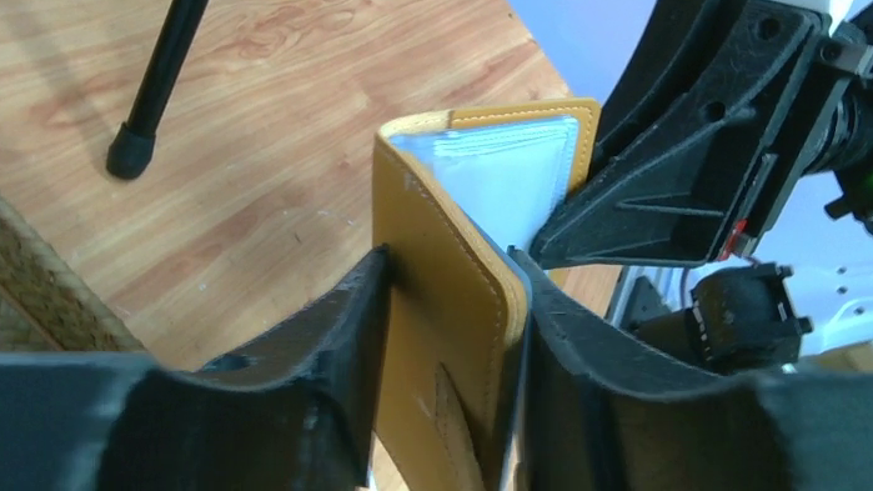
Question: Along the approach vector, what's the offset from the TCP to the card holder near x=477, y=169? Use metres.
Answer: 0.025 metres

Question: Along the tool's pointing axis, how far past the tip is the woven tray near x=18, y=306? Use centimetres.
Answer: 1.8 centimetres

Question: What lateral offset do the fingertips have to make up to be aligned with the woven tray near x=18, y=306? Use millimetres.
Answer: 172 millimetres left

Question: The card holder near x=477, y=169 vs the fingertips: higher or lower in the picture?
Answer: higher

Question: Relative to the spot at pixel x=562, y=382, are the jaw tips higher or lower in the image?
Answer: higher

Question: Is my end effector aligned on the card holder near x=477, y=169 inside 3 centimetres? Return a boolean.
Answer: true

